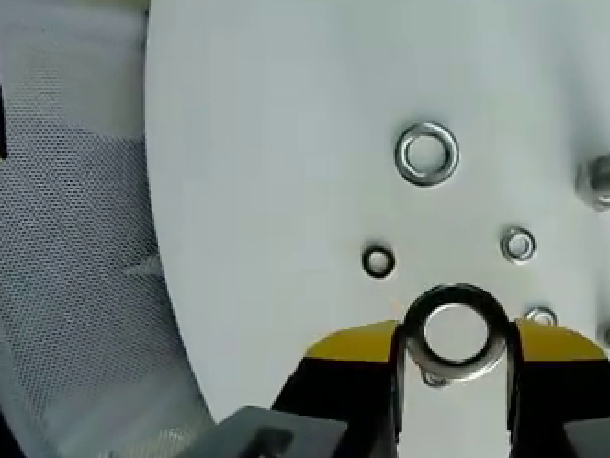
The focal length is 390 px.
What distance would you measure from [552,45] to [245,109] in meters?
0.20

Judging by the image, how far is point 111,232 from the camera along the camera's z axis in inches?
11.41

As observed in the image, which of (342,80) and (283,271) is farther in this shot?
(283,271)

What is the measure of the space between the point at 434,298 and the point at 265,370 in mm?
173

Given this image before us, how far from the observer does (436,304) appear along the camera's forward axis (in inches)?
4.88

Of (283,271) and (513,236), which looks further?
(283,271)

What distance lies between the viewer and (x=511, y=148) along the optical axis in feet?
0.62

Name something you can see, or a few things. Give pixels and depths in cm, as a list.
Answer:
- large washer [454, 330]: 20.9 cm

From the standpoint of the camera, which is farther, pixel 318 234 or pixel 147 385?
pixel 147 385

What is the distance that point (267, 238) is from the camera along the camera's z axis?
0.25 m

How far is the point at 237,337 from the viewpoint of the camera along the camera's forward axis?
0.27m

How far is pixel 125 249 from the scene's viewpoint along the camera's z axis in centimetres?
29.8

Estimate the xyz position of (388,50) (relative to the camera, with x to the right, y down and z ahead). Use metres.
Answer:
(0.047, -0.107, 0.214)

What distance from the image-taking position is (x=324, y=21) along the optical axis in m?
0.23

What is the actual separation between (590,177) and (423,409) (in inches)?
6.75

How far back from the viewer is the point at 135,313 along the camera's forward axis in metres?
0.29

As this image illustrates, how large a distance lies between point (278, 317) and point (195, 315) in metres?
0.07

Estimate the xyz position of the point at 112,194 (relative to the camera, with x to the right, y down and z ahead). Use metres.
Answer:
(-0.160, -0.020, 0.293)
